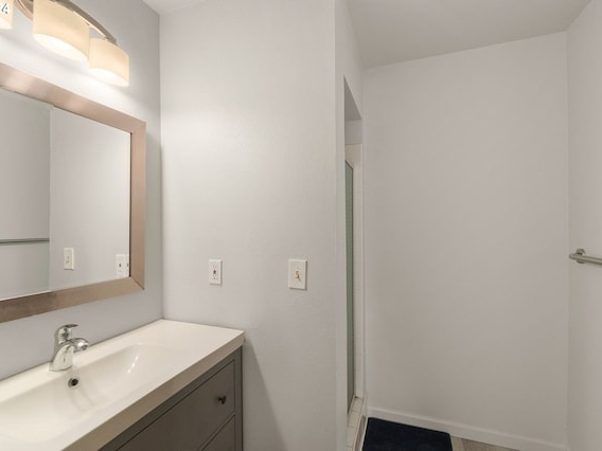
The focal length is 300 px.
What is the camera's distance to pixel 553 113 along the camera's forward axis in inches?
70.0

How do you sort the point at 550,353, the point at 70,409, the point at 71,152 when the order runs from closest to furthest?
the point at 70,409 → the point at 71,152 → the point at 550,353

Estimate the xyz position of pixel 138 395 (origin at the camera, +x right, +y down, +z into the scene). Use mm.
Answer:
(-442, 461, 817)

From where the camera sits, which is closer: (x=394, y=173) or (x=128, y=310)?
(x=128, y=310)

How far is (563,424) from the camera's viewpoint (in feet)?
5.84

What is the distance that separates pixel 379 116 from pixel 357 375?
71.2 inches

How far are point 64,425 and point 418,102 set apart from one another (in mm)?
2348

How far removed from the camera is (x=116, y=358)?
1140mm

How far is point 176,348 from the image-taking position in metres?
1.15

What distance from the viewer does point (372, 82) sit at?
214 centimetres

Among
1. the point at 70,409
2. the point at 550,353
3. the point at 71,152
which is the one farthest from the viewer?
the point at 550,353

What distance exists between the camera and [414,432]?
1.97 meters

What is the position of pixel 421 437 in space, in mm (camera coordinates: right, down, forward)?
(765, 1355, 1922)

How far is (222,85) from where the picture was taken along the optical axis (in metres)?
1.41

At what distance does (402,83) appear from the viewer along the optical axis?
6.77 ft

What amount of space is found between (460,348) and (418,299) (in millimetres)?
395

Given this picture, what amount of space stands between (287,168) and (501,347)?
1747mm

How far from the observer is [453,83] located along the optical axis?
196 cm

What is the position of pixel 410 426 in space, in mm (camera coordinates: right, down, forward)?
(739, 1356, 2036)

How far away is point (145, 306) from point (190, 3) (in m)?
1.48

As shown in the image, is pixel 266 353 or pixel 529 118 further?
pixel 529 118

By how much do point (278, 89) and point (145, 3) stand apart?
83 centimetres

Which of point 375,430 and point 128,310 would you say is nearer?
point 128,310
